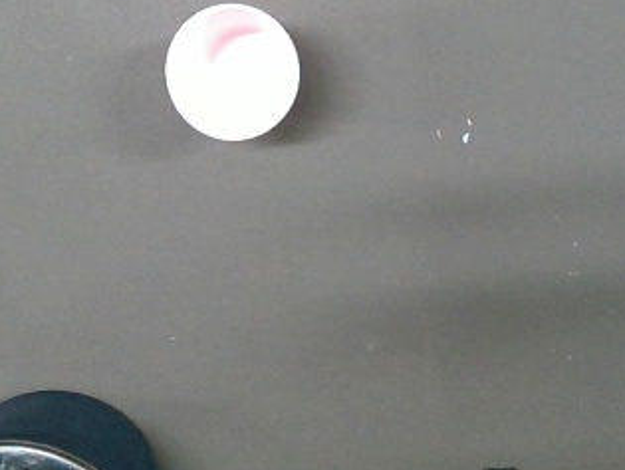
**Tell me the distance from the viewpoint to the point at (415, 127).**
52.3 centimeters.

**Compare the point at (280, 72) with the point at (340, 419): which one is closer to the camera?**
The point at (280, 72).

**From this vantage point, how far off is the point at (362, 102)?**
51.9 centimeters.

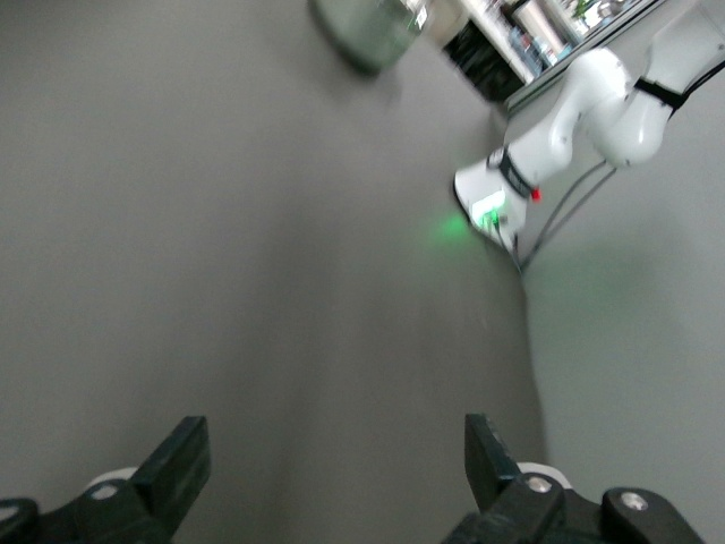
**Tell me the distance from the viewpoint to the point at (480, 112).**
145.4 centimeters.

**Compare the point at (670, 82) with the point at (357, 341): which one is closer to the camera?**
The point at (357, 341).

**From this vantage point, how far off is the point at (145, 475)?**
11.5 centimeters.

